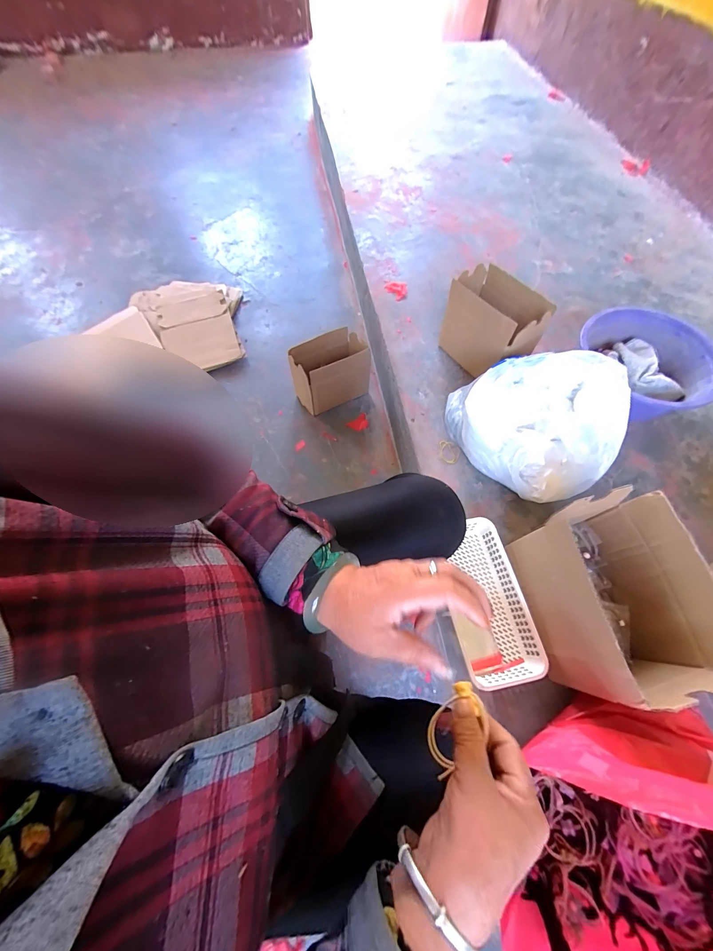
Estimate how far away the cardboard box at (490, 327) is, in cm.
75.0
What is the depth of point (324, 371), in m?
0.881
